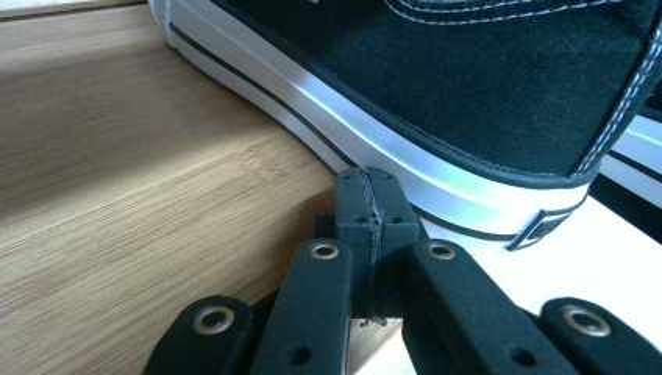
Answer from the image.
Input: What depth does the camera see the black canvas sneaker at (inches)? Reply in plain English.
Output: From the viewpoint of this photo, the black canvas sneaker is 3.3 inches away.
